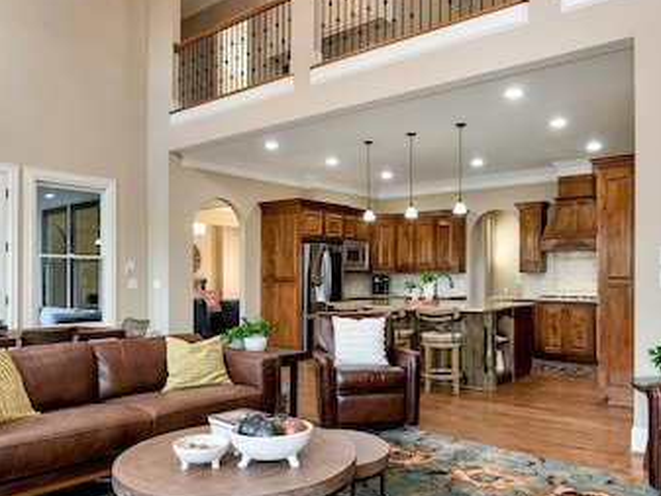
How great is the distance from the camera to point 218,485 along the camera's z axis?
2025 mm

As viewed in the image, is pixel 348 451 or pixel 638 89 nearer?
pixel 348 451

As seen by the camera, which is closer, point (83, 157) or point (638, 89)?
point (638, 89)

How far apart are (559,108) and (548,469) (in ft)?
11.2

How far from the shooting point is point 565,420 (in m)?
4.58

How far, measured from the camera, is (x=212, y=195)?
298 inches

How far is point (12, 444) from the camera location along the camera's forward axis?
2.73 m

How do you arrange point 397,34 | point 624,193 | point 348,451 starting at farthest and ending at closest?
1. point 397,34
2. point 624,193
3. point 348,451

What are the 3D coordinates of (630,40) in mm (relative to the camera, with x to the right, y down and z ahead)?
(2030, -1393, 3613)

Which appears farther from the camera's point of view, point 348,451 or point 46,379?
point 46,379

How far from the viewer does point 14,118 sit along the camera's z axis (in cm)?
596

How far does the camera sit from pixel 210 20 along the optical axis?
8844 mm

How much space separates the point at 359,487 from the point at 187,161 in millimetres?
5147

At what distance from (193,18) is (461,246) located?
5.72 meters

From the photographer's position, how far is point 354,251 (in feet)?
29.7

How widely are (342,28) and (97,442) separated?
5.97 m

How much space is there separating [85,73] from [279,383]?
4662 mm

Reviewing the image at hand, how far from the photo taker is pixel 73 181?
21.1ft

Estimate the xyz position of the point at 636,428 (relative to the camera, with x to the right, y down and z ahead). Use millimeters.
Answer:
(2160, 1276, 3666)

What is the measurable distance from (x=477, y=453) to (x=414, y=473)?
0.61 m

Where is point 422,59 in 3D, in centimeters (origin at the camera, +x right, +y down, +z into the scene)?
(78, -156, 456)

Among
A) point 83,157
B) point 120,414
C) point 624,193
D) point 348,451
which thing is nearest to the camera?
point 348,451

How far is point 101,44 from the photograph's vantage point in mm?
6719
